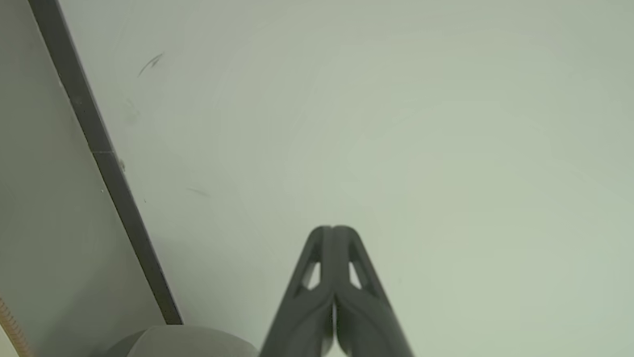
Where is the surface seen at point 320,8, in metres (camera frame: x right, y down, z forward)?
(0.004, -0.179, 0.426)

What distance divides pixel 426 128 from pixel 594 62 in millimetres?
181

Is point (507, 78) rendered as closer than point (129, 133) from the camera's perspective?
Yes

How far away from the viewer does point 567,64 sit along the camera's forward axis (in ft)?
1.299

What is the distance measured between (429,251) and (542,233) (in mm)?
140

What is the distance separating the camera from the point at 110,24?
0.478 metres

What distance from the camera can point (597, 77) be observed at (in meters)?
0.394

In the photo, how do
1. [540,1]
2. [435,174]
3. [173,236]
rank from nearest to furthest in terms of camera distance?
[540,1], [435,174], [173,236]

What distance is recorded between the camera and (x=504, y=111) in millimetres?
425

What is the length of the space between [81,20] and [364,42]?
33.5cm

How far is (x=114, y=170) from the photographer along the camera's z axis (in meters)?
0.548

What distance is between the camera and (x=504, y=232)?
0.473 meters

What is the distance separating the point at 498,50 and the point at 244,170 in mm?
326

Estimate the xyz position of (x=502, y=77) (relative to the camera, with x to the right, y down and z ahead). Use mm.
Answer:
(197, -108, 413)

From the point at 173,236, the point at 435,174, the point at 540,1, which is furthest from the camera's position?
the point at 173,236

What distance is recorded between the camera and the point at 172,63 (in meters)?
0.480

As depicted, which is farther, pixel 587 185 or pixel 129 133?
pixel 129 133

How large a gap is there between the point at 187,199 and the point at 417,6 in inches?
14.72

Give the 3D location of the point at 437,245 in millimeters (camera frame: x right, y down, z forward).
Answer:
(157, 87, 496)

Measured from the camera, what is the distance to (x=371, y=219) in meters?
0.501

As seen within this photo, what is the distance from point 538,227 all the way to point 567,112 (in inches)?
5.56

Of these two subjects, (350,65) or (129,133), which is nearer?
(350,65)

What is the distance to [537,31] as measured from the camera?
392mm
